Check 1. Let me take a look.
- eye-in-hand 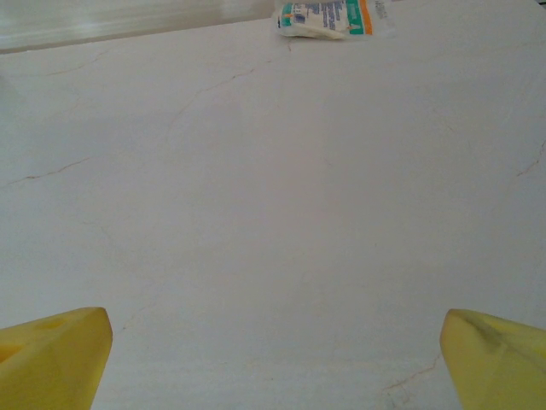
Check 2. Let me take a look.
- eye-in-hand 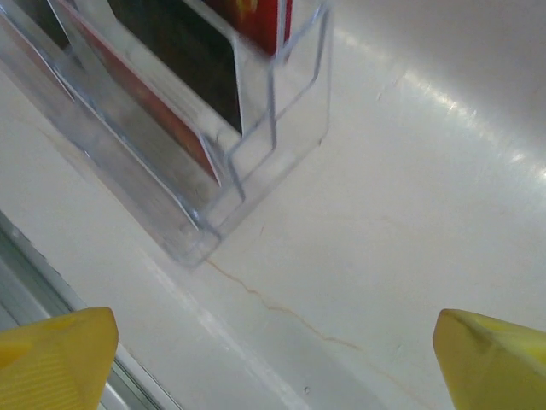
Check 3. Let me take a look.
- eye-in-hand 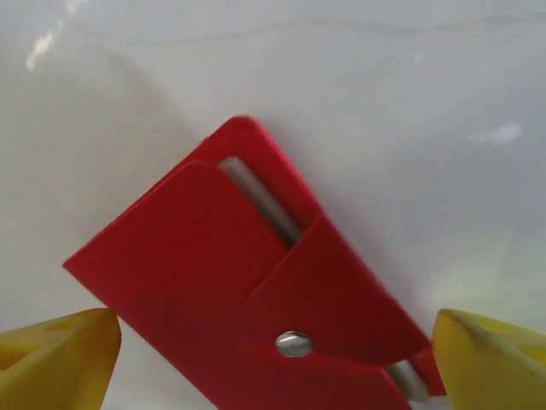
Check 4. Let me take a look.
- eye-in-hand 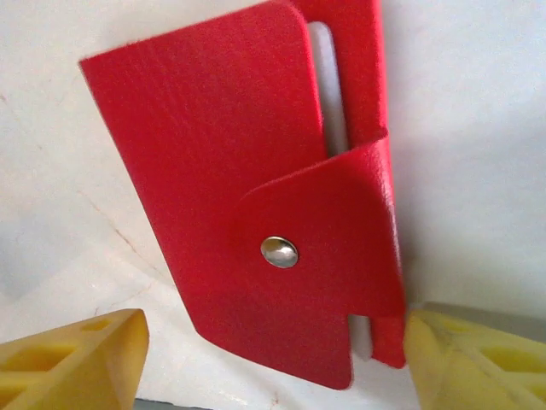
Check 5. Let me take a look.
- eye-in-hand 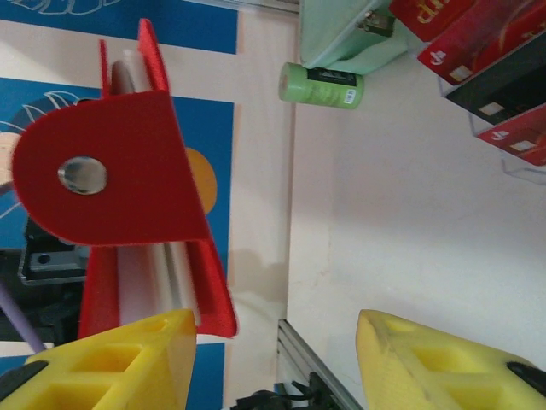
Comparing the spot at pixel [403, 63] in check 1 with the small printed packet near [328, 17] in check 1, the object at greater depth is the small printed packet near [328, 17] in check 1.
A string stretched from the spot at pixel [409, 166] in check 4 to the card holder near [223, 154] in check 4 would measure 45 millimeters.
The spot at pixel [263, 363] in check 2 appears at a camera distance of 168 millimeters.
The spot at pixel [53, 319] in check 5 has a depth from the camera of 240 millimeters.
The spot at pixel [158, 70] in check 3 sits 83 millimeters from the camera.
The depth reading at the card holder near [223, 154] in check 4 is 83 millimeters.
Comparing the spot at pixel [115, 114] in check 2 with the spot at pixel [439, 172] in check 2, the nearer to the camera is the spot at pixel [439, 172] in check 2.
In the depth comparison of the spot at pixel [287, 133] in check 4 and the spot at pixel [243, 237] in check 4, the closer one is the spot at pixel [287, 133] in check 4.
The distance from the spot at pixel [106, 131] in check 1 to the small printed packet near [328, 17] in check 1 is 249 millimeters.
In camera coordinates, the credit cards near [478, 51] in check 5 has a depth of 187 millimeters.
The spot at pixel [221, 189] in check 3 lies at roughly 78 millimeters from the camera.
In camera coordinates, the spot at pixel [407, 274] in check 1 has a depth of 168 millimeters.
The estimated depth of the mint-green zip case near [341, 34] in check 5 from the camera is 327 millimeters.
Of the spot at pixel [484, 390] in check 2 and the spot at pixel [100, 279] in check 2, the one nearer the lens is the spot at pixel [484, 390] in check 2.
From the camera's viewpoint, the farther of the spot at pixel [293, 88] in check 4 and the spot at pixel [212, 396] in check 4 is the spot at pixel [212, 396] in check 4.
